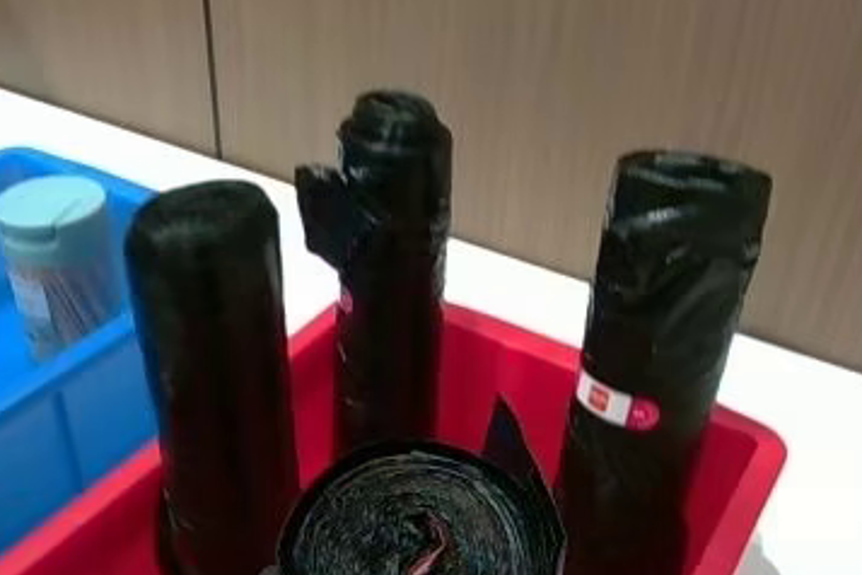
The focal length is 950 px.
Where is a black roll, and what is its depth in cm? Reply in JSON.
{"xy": [201, 247], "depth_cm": 23.9}
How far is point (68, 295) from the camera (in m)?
0.42
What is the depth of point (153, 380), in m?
0.26
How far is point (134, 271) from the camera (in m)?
0.25
